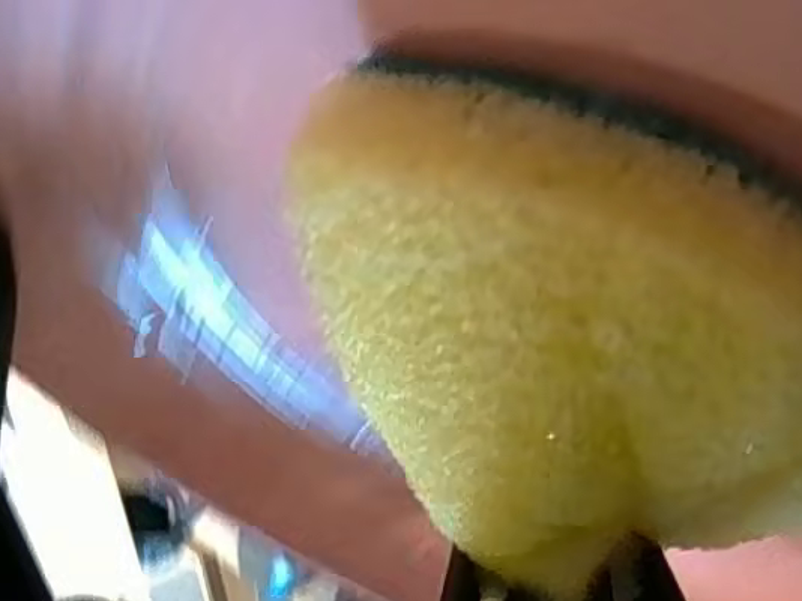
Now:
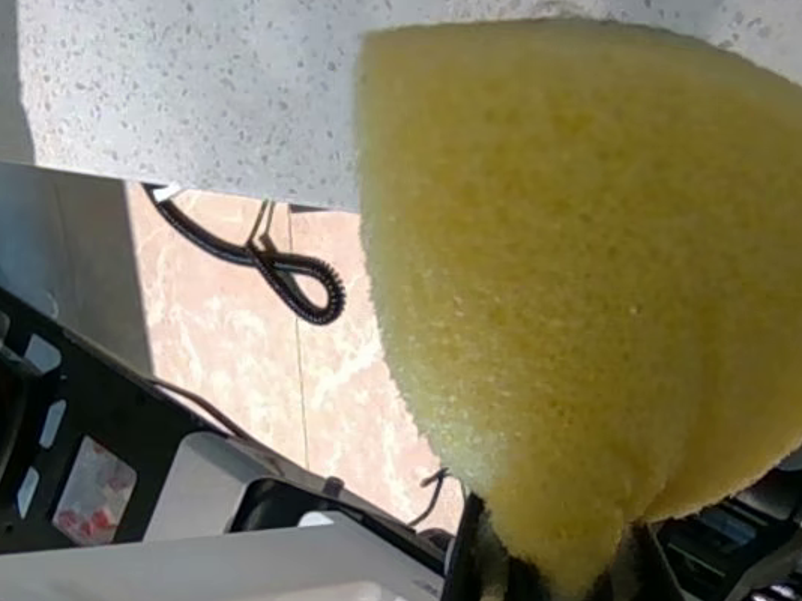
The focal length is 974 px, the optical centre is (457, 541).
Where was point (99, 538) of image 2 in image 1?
out of view
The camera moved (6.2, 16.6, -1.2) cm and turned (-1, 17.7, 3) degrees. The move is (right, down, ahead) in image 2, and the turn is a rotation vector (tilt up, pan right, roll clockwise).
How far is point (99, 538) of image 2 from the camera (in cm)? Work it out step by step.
In image 1: out of view, so can't triangulate
Depth ~ 56.8 cm
